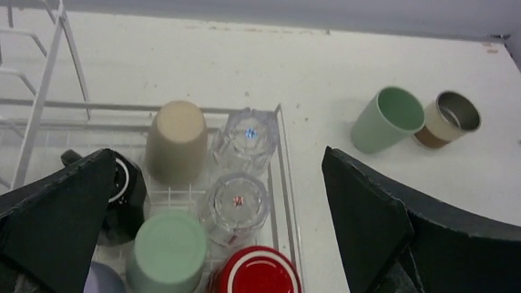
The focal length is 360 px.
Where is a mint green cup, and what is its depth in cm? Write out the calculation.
Pixel: (372, 128)
Endpoints: (360, 150), (414, 96)
Apparent size = √((414 - 360)² + (150 - 96)²) = 76 px
Real size ≈ 11.7 cm
Depth = focal length · real size / apparent size = 360 · 11.7 / 76 = 55.4 cm
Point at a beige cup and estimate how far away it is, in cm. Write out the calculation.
Pixel: (178, 133)
Endpoints: (147, 143), (207, 143)
Apparent size = 207 - 147 = 60 px
Real size ≈ 6.7 cm
Depth = focal length · real size / apparent size = 360 · 6.7 / 60 = 40.2 cm
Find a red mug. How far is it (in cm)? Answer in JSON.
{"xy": [252, 292], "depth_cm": 32.8}
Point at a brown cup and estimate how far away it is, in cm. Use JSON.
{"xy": [453, 116], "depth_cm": 59.7}
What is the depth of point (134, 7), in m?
0.652
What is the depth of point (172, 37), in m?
0.623
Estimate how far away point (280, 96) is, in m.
0.607
